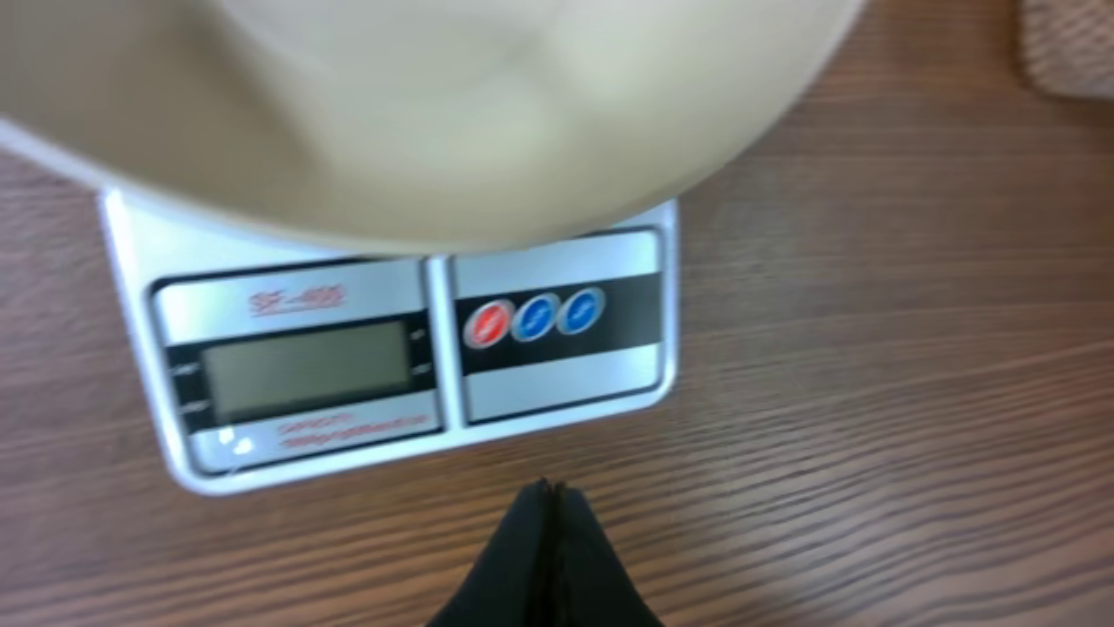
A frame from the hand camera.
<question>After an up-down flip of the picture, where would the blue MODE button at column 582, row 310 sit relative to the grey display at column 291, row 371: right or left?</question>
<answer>Right</answer>
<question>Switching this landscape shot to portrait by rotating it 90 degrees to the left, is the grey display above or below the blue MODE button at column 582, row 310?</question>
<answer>Below</answer>
